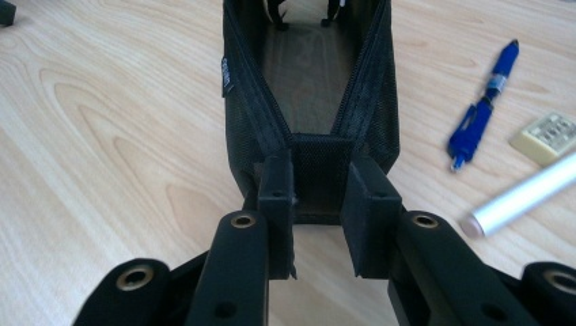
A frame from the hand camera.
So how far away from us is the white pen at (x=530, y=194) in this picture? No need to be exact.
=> It's about 6 in away.
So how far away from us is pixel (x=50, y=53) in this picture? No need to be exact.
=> It's about 10 in away.
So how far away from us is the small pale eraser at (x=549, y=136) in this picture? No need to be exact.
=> It's about 7 in away.
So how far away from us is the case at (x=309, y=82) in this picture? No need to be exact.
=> It's about 9 in away.
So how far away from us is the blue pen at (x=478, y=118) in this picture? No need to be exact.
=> It's about 7 in away.
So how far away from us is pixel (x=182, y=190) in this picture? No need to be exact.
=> It's about 7 in away.
